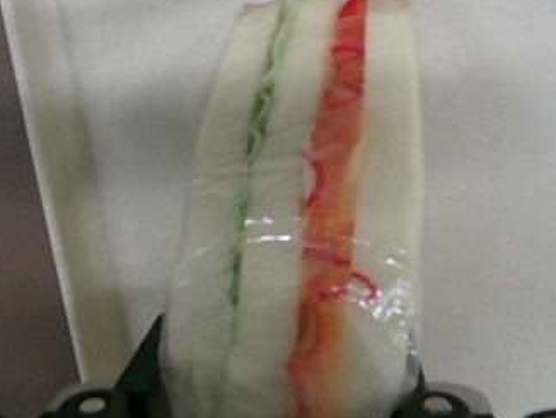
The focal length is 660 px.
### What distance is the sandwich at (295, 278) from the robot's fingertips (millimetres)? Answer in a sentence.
Measured from the fingertips, the sandwich at (295, 278) is 50 mm away.

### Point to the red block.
This image doesn't seem to have a red block in it.

